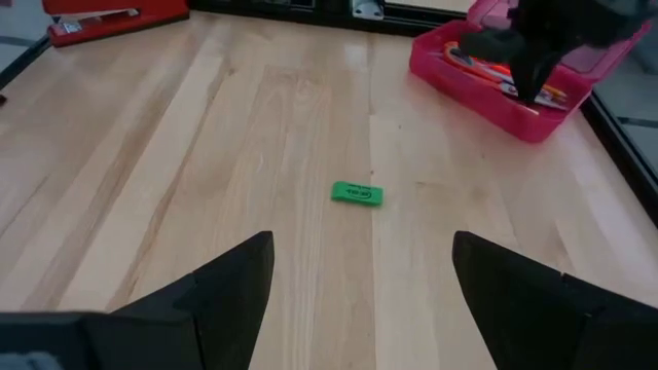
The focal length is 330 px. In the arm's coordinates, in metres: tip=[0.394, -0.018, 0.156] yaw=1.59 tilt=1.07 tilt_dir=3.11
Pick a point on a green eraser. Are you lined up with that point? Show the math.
Green eraser: pixel (348, 191)
Spot straight below the gripper: (325, 363)
Offset right in the picture ≈ 0.019 m
Offset up in the picture ≈ 0.149 m
Picture right, in the arm's axes = (cos(yaw), sin(yaw)) = (cos(1.59), sin(1.59)) = (-0.019, 1.000)
Picture up, in the arm's axes = (-sin(yaw), cos(yaw)) = (-1.000, -0.019)
Move = offset right × picture right + offset up × picture up = 0.019 × (-0.019, 1.000) + 0.149 × (-1.000, -0.019) = (-0.149, 0.016) m
Target = tip + move = (0.394, -0.018) + (-0.149, 0.016) = (0.245, -0.002) m
Distance to move = √((-0.149)² + 0.016²) = 0.150 m
Lined up (within 0.02 m)? 0.150 ≥ 0.02, so no
